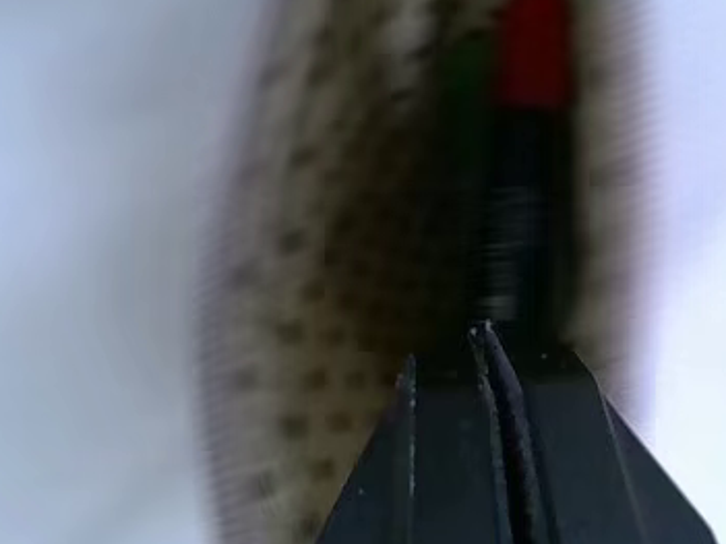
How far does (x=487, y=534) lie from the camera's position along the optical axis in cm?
6.2

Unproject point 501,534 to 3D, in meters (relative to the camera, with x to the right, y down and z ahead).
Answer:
(0.011, 0.020, 0.062)

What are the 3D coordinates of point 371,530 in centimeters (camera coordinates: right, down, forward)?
(0.1, 2.1, 6.4)

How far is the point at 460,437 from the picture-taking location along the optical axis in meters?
0.070

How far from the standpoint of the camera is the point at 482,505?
0.209 ft

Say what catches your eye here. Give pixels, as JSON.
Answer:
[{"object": "red marker", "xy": [526, 44]}]

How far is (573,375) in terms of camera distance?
7.5 centimetres

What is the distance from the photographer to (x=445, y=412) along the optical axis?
7.2cm

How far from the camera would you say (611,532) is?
61mm

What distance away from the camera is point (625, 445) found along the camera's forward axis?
69 mm

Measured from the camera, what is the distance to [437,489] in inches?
2.56
